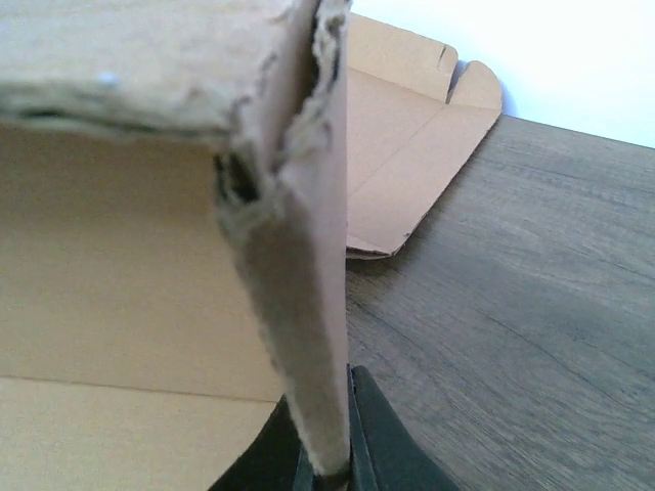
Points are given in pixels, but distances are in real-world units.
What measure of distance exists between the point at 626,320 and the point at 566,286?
0.117ft

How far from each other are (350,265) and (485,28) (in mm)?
315

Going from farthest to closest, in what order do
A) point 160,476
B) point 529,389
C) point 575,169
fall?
point 575,169 → point 529,389 → point 160,476

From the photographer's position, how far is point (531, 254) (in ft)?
0.899

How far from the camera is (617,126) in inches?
15.18

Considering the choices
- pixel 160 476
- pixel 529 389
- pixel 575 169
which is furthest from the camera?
pixel 575 169

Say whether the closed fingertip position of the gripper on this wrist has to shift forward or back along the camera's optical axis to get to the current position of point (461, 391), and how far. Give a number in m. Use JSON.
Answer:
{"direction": "forward", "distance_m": 0.112}

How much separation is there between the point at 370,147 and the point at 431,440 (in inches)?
10.04

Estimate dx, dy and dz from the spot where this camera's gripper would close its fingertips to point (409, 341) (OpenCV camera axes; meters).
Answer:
(0.048, 0.022, 0.138)

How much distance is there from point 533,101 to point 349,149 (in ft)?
0.726

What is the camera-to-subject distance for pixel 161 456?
7.07 inches

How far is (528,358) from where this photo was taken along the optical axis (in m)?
0.217

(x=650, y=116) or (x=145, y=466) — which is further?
(x=650, y=116)

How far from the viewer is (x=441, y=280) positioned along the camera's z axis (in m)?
0.265

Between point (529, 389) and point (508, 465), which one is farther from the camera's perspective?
point (529, 389)

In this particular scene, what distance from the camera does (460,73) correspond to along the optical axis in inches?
17.59

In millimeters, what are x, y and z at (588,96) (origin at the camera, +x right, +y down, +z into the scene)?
(259, -146, 387)

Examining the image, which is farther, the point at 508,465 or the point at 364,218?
the point at 364,218

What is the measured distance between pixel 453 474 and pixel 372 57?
1.418 ft

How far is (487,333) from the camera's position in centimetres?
23.1

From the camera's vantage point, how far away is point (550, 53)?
0.389 metres

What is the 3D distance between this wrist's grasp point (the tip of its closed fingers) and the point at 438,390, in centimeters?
13.5

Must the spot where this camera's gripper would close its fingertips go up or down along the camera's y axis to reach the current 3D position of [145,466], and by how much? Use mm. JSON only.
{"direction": "down", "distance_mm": 65}

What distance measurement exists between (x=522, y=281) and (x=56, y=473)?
27.2 cm

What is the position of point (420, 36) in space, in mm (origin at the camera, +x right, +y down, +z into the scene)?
(104, -231, 437)

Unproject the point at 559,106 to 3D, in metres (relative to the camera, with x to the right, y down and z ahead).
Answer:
(0.243, -0.144, 0.410)

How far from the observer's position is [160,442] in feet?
0.598
